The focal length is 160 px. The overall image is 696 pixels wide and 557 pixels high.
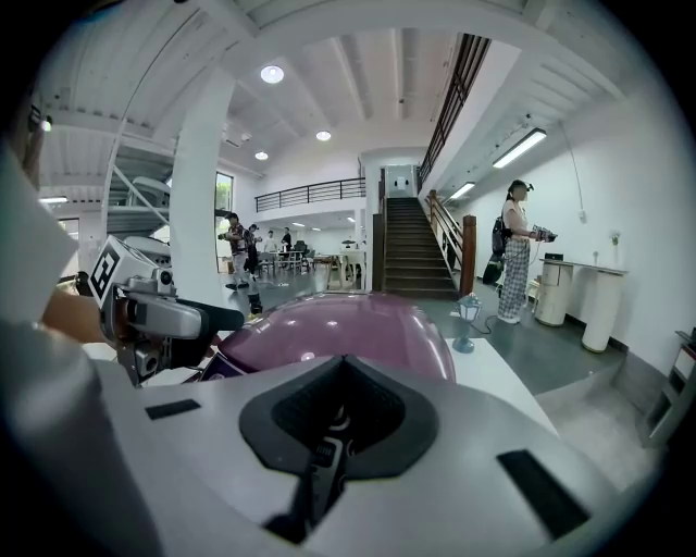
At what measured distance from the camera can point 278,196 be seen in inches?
277.30

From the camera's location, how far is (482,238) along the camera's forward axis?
3424mm

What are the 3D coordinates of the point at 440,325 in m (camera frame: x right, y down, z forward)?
(1.007, 0.536, 1.605)

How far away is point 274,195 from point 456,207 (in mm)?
7741

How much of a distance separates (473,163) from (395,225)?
7.845ft

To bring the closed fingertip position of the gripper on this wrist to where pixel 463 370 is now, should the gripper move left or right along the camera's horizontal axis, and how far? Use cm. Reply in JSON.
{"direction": "right", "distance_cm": 33.3}

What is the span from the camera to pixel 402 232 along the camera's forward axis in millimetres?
3955

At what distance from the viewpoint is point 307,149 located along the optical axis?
20.534ft

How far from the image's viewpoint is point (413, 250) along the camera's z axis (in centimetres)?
334.0

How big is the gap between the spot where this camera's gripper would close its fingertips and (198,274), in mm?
1227

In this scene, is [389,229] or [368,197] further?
[389,229]

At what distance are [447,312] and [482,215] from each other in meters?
3.19

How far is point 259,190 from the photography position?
7.23 meters

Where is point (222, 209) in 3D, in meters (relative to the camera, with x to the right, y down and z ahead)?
(-5.477, -2.924, 5.834)

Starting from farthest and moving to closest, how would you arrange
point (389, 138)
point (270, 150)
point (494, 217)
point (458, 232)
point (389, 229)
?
point (270, 150) → point (389, 138) → point (389, 229) → point (494, 217) → point (458, 232)

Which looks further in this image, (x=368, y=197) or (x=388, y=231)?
(x=388, y=231)

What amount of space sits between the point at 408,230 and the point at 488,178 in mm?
2335

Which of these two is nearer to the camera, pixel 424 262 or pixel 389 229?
pixel 424 262

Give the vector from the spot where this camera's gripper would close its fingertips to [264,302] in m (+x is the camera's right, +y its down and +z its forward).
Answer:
(-1.423, 0.403, 2.516)

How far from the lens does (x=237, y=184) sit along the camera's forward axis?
20.184 feet

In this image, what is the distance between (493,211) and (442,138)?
1.96 m

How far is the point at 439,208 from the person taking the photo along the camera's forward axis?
364.2cm

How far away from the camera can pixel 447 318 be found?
1.76m

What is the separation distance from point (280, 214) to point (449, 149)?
275.85 inches

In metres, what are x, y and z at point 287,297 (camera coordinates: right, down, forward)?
(-1.096, 0.382, 2.859)

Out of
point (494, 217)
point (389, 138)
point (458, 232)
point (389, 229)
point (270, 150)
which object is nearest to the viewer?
point (458, 232)

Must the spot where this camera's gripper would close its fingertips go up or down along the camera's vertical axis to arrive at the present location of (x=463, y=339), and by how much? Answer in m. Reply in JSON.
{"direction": "down", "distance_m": 0.157}
